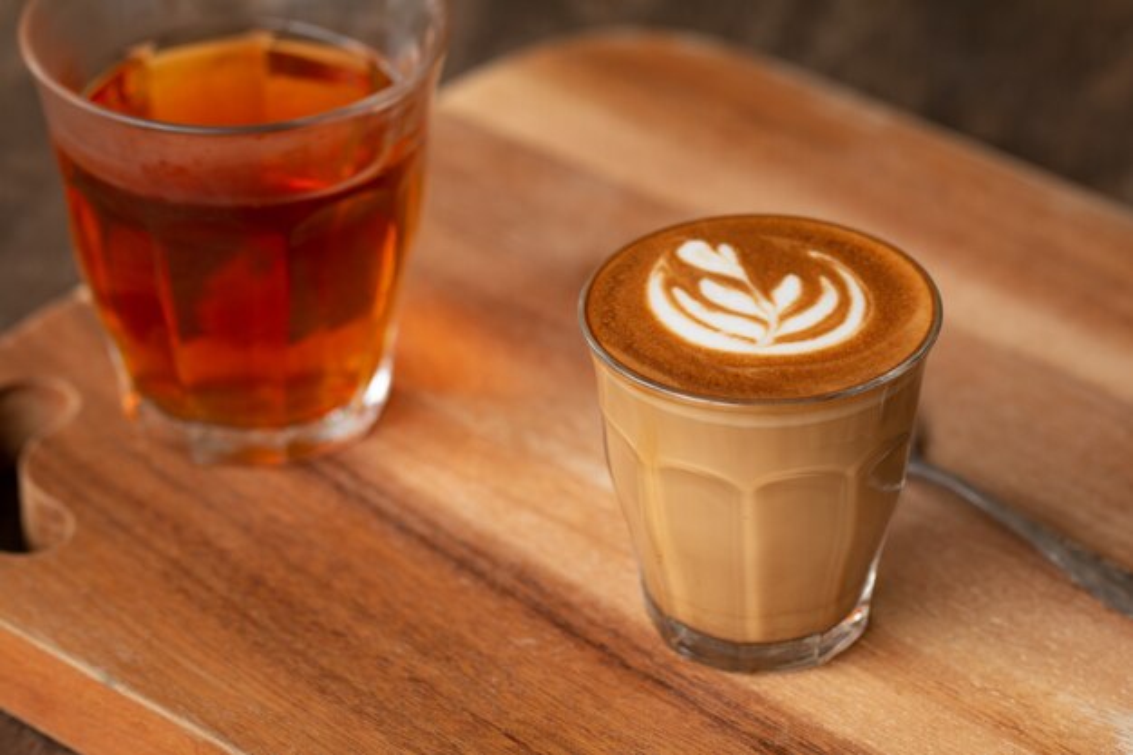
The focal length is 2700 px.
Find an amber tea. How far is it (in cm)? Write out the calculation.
Pixel: (256, 252)
Opposite edges: (248, 35), (248, 426)
Span in pixels = 426 − 35 = 391 px
Actual span ≈ 8.8 cm
Depth = focal length × actual span / span in pixels = 2700 × 8.8 / 391 = 60.8 cm
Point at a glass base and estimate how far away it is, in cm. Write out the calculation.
Pixel: (266, 439)
Opposite edges: (149, 433), (377, 419)
Span in pixels = √((377 − 149)² + (433 − 419)²) = 228 px
Actual span ≈ 5.3 cm
Depth = focal length × actual span / span in pixels = 2700 × 5.3 / 228 = 62.8 cm
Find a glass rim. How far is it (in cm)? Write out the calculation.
Pixel: (770, 402)
Opposite edges: (581, 330), (940, 326)
Span in pixels = √((940 − 581)² + (330 − 326)²) = 359 px
Actual span ≈ 6.8 cm
Depth = focal length × actual span / span in pixels = 2700 × 6.8 / 359 = 51.1 cm
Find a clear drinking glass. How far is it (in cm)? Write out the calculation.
Pixel: (757, 506)
Opposite edges: (764, 668), (811, 223)
Span in pixels = √((811 − 764)² + (668 − 223)²) = 447 px
Actual span ≈ 8.8 cm
Depth = focal length × actual span / span in pixels = 2700 × 8.8 / 447 = 53.2 cm
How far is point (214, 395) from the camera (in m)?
0.616
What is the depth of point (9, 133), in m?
0.825
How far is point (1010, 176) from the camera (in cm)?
72.3
